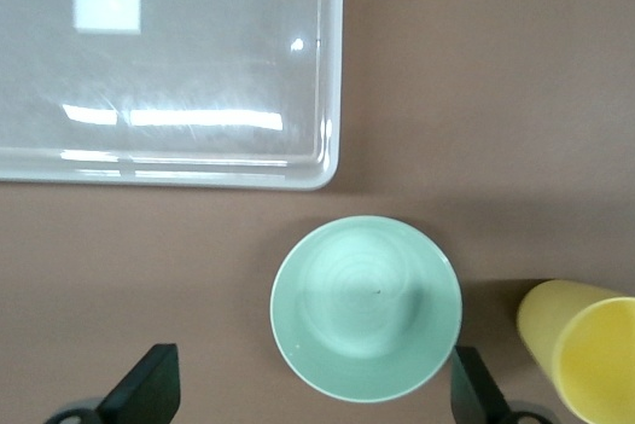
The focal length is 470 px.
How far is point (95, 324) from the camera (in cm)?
33.1
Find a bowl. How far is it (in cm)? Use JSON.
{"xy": [365, 307], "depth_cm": 33.1}
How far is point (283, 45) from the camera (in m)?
0.324
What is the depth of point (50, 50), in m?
0.323
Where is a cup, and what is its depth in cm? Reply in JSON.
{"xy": [606, 352], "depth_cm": 30.3}
